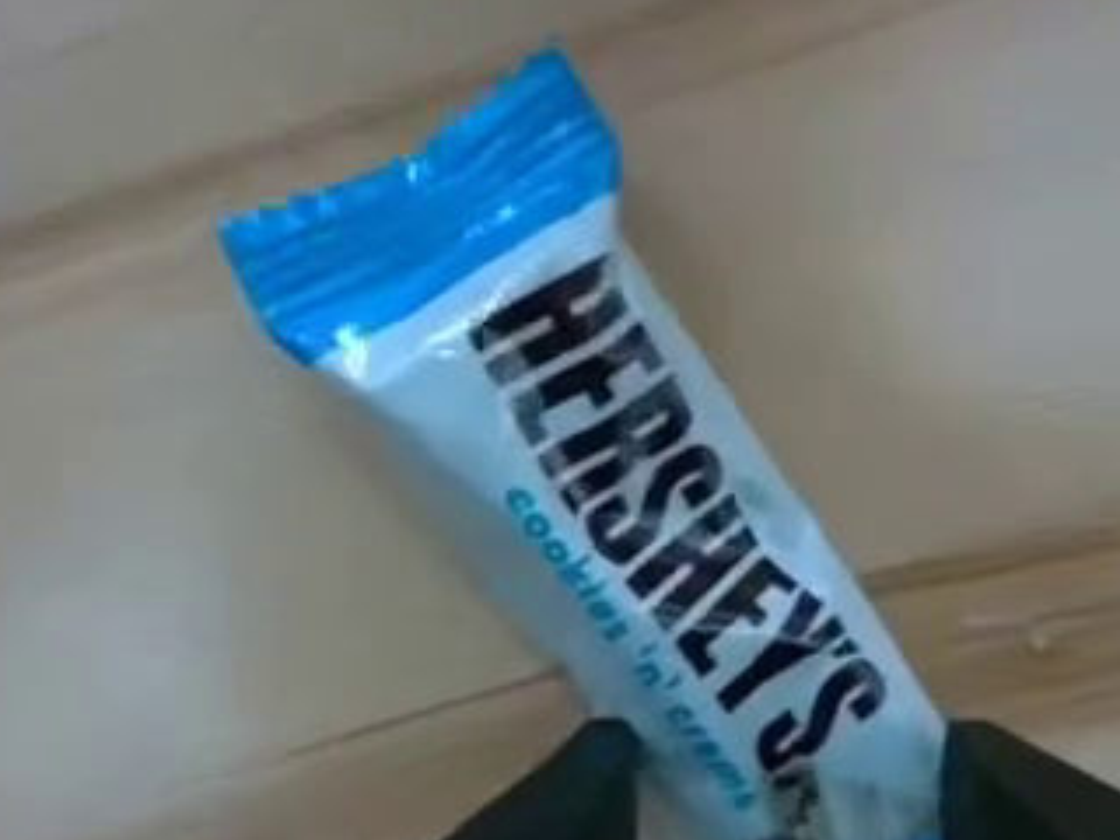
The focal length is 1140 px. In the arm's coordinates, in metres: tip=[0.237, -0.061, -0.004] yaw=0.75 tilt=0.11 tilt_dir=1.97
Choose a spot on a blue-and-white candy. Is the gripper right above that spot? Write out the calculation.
Blue-and-white candy: pixel (649, 530)
Going straight down, the gripper lands at: (793, 768)
Gap right in the picture ≈ -0.014 m
Gap up in the picture ≈ 0.025 m
Picture right, in the arm's axes = (cos(yaw), sin(yaw)) = (cos(0.75), sin(0.75)) = (0.732, 0.682)
Picture up, in the arm's axes = (-sin(yaw), cos(yaw)) = (-0.682, 0.732)
Move = gap right · picture right + gap up · picture up = -0.014 · (0.732, 0.682) + 0.025 · (-0.682, 0.732) = (-0.027, 0.009) m
New position = tip + move = (0.237, -0.061) + (-0.027, 0.009) = (0.210, -0.052) m
Distance to move = √((-0.027)² + 0.009²) = 0.028 m
Lined up (within 0.02 m)? 0.028 ≥ 0.02, so no
